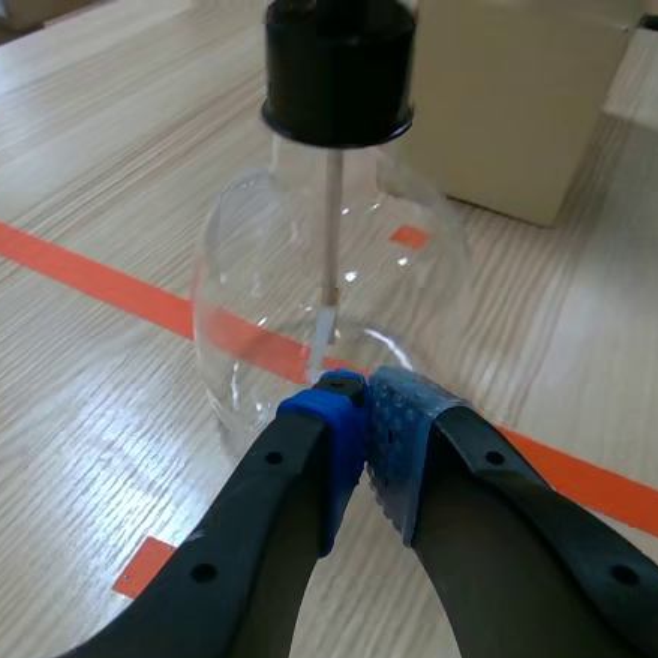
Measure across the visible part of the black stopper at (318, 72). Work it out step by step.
True span ~ 3.4 cm
Edge pixels: (267, 71), (409, 76)
Apparent span = sqrt((409 - 267)**2 + (76 - 71)**2) = 142 px
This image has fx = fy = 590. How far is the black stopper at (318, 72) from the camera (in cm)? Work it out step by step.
Distance = focal length * true span / apparent span = 590 * 3.4 / 142 = 14.1 cm
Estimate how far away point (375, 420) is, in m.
0.128
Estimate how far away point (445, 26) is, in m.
0.280
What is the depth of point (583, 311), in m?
0.279
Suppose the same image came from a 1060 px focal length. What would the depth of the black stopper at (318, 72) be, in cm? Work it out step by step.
Distance = focal length * true span / apparent span = 1060 * 3.4 / 142 = 25.4 cm
